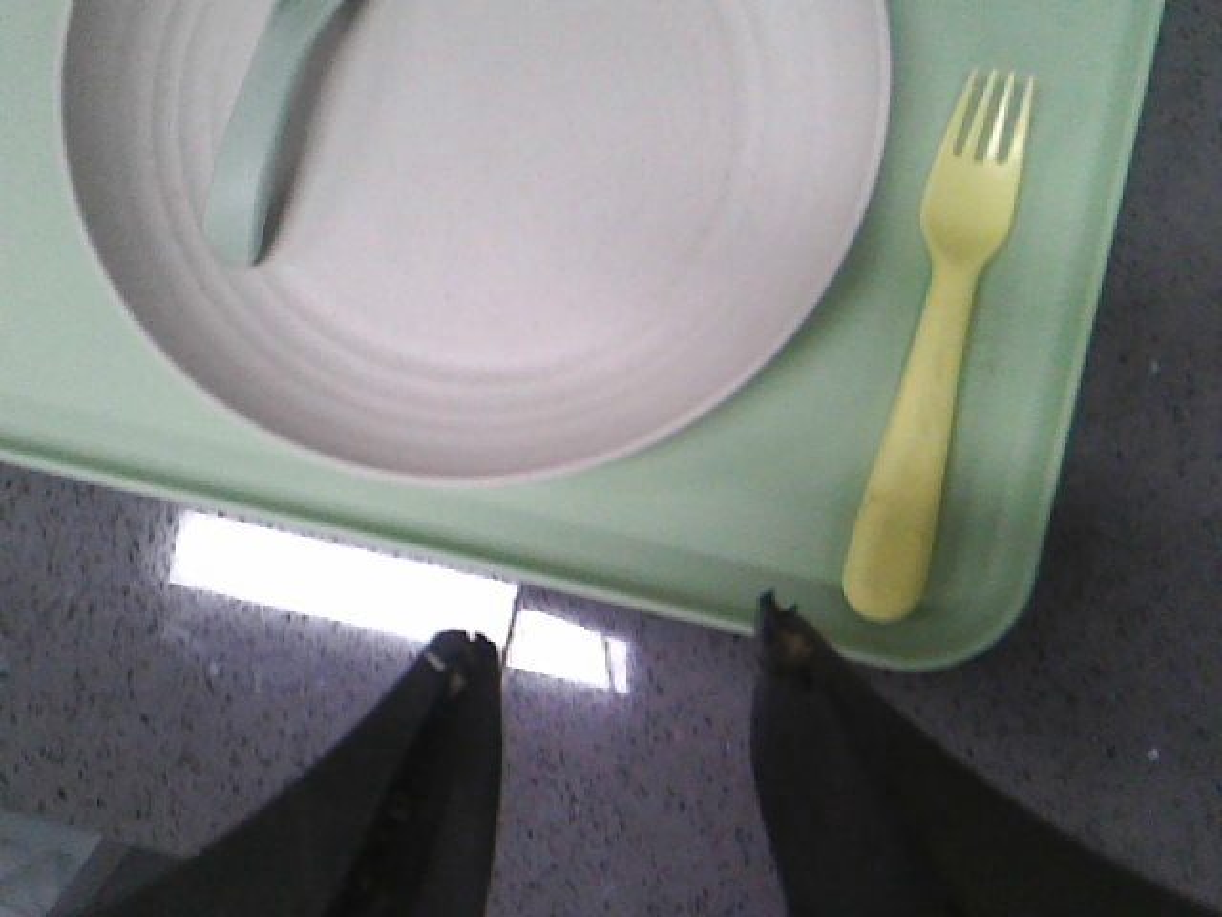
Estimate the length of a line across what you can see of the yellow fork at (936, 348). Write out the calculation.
Actual size ≈ 16.2 cm
Edges: (876, 620), (997, 74)
Size in the image = √((997 - 876)² + (620 - 74)²) = 559 px
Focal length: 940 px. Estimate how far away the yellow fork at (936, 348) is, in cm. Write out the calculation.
Depth = focal length × actual size / size in the image = 940 × 16.2 / 559 = 27.2 cm
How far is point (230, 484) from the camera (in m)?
0.283
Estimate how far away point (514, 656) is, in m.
0.280
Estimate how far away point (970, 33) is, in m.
0.277
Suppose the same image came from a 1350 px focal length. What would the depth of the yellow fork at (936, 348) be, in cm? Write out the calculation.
Depth = focal length × actual size / size in the image = 1350 × 16.2 / 559 = 39.1 cm
